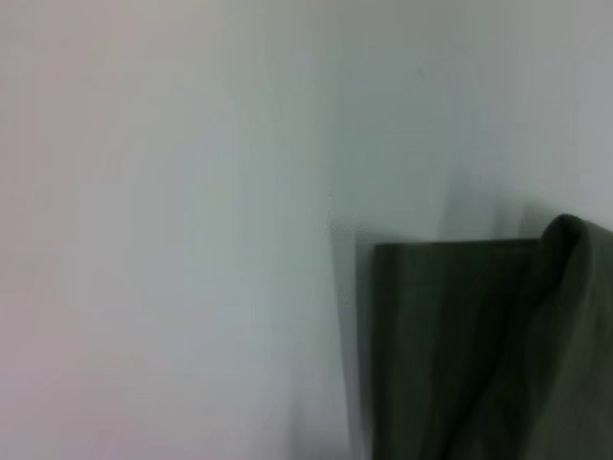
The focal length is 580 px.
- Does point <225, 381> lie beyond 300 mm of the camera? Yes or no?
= No
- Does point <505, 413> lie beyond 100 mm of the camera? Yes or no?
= Yes
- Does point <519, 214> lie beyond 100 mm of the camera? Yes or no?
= Yes
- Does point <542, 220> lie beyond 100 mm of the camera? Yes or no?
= Yes
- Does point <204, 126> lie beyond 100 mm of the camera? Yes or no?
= Yes
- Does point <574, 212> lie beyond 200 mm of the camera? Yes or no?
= Yes
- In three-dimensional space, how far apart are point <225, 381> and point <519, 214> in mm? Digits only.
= 148
